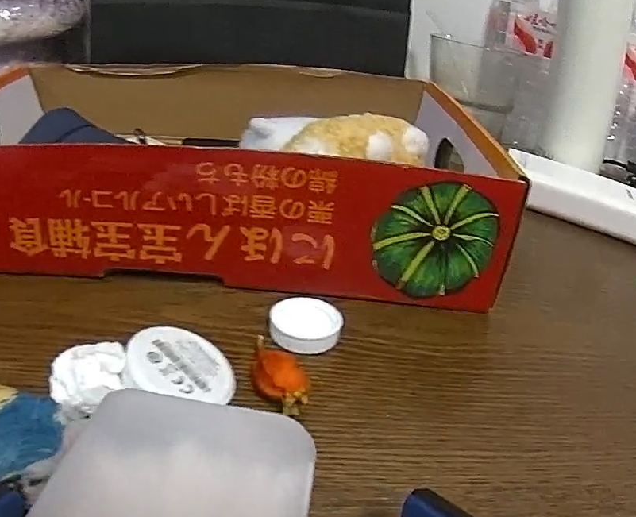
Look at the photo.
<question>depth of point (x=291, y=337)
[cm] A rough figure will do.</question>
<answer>24</answer>
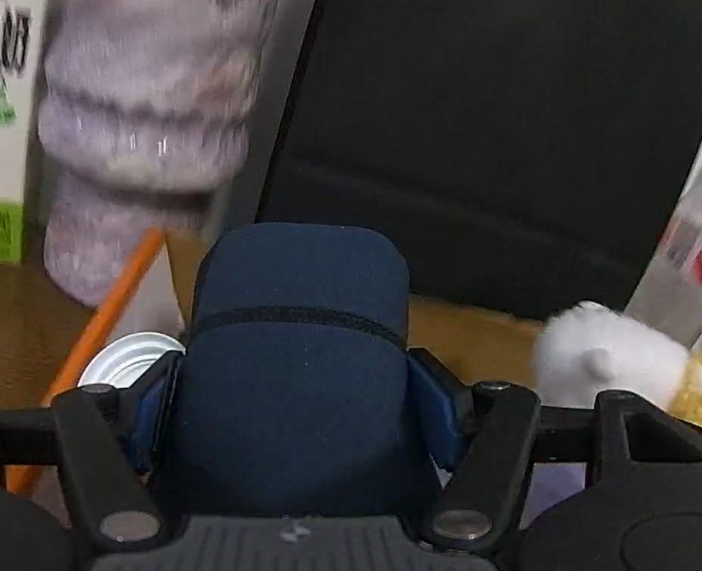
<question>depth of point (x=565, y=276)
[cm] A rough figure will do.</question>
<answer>35</answer>
